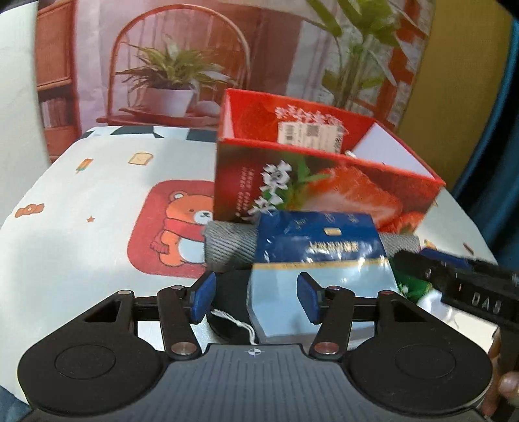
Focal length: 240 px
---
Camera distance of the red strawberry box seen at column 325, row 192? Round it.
roughly 0.25 m
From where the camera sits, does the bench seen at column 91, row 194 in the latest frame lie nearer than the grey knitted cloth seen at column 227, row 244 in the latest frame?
no
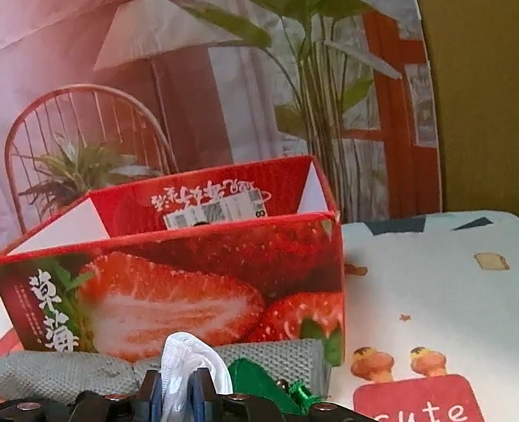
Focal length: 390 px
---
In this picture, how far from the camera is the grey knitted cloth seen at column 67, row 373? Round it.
roughly 0.28 m
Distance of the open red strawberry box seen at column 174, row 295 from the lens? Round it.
roughly 0.29 m
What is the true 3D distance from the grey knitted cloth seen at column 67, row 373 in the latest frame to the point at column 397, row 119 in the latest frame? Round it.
roughly 0.64 m
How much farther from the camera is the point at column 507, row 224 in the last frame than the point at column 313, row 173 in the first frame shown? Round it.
0.27 m
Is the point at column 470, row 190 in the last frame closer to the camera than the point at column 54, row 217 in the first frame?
no
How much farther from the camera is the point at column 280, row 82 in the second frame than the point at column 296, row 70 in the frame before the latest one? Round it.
0.12 m
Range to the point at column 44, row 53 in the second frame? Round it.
roughly 0.69 m
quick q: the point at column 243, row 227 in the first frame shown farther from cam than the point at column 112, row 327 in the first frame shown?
yes
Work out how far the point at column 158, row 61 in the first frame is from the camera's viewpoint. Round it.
roughly 0.51 m
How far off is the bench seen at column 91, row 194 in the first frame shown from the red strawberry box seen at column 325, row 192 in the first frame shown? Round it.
roughly 0.33 m
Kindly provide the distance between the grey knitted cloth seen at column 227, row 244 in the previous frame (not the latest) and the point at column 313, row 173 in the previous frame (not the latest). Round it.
roughly 0.11 m
